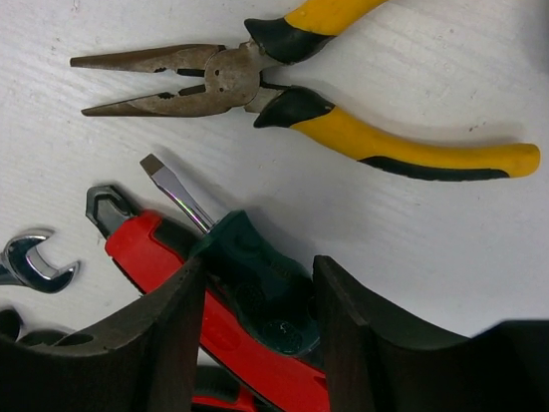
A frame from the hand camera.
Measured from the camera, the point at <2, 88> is 14.8 cm away.
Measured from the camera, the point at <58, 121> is 15.2 cm away.
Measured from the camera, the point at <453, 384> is 4.6 cm away.
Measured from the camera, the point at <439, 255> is 16.4 cm away.
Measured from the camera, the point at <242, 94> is 13.3 cm away.
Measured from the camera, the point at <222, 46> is 13.0 cm away.
